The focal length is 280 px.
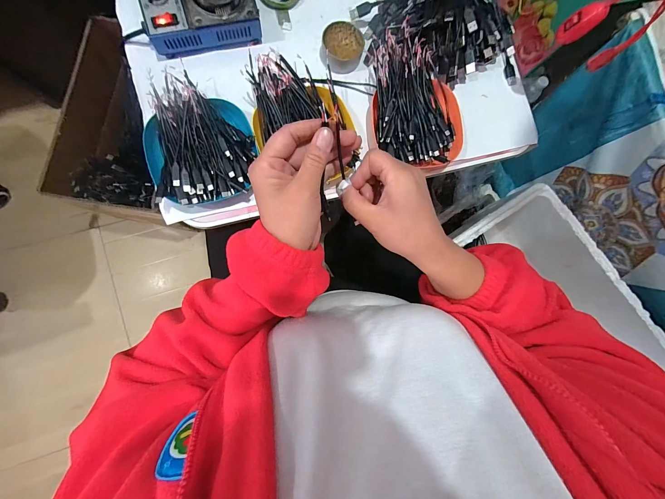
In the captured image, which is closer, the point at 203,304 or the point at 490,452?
the point at 490,452

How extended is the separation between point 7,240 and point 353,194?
3.590 ft

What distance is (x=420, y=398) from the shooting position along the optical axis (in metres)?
0.21

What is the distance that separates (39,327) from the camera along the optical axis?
79.4 centimetres

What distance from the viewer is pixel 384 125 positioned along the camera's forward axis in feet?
1.31

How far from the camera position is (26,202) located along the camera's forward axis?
84.5cm

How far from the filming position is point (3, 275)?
78.9cm

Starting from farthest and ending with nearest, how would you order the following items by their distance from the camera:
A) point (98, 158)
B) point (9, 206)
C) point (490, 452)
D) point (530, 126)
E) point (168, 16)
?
point (9, 206), point (98, 158), point (530, 126), point (168, 16), point (490, 452)

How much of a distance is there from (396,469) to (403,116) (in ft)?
1.30

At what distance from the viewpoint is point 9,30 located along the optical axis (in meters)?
0.54

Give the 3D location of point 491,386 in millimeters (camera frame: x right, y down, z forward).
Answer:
(115, 100, 205)

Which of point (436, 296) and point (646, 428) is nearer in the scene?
point (646, 428)

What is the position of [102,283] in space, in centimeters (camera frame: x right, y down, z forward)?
(-68.1, 10.1, 83.3)

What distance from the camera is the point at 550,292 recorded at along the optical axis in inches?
12.52

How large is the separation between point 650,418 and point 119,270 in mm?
1069

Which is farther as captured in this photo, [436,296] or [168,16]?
[168,16]

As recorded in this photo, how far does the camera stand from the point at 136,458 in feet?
0.64

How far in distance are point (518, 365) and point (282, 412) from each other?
18.0 centimetres

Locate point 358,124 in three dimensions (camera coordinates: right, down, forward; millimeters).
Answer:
(40, -192, 435)

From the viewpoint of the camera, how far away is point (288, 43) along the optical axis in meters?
0.43

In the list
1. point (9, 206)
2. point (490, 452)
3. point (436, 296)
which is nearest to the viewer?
point (490, 452)

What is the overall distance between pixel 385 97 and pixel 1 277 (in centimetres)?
110.8

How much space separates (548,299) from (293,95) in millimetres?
401
